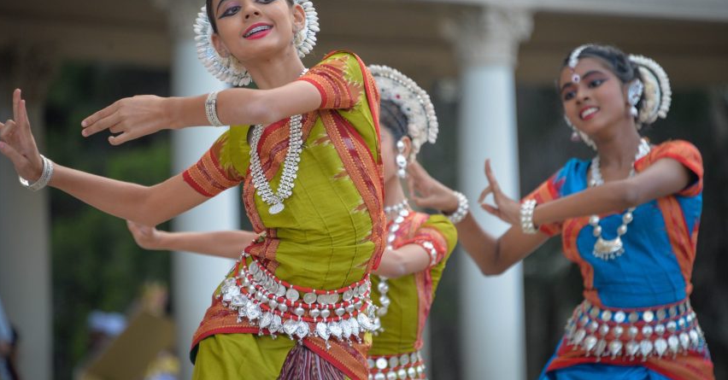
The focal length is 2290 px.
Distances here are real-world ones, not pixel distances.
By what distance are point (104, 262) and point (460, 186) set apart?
16021mm

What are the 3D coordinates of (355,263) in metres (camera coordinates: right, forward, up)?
(-0.02, 5.57, -0.18)

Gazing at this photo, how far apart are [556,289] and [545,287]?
28 cm

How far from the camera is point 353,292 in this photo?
568cm

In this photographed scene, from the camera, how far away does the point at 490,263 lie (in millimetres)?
8545

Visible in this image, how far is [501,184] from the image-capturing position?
63.6 feet

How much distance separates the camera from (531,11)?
19839 mm

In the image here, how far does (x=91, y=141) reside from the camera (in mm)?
37421

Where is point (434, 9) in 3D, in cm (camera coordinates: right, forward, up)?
(63, 2048, 161)

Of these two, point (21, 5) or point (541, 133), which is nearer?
point (21, 5)

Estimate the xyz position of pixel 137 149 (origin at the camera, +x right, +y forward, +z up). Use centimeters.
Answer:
(-371, 3754, 67)

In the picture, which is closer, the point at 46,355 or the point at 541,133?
the point at 46,355

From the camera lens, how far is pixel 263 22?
5626mm

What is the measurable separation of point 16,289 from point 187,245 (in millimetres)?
14297

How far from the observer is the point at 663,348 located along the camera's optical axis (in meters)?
7.66

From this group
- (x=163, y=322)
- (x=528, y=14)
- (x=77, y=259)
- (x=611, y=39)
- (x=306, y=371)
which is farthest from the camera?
(x=77, y=259)

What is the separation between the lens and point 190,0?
16.2m

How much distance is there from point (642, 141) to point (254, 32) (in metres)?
2.76

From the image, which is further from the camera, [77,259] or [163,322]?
[77,259]

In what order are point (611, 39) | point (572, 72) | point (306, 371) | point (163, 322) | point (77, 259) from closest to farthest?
1. point (306, 371)
2. point (572, 72)
3. point (163, 322)
4. point (611, 39)
5. point (77, 259)

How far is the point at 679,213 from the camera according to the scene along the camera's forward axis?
773cm

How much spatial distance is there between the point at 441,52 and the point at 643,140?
17804 millimetres

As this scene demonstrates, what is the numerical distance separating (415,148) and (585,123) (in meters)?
0.61
